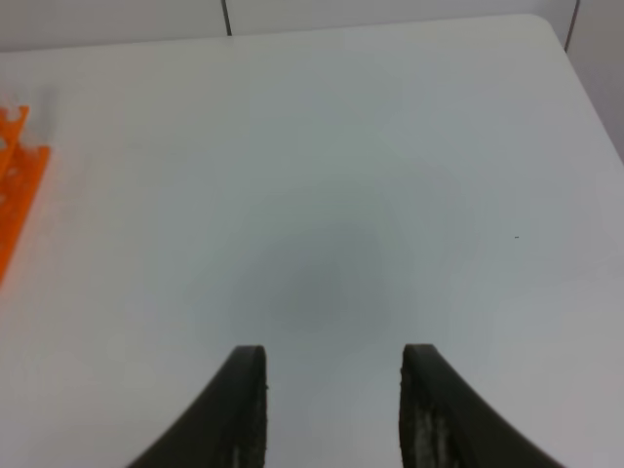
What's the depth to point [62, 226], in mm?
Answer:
507
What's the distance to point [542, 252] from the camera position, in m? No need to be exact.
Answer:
0.47
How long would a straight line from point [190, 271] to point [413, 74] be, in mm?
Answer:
321
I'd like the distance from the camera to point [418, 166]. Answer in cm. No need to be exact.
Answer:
53
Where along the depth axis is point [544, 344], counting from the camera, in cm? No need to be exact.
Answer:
41
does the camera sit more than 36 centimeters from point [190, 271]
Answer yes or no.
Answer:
Yes.
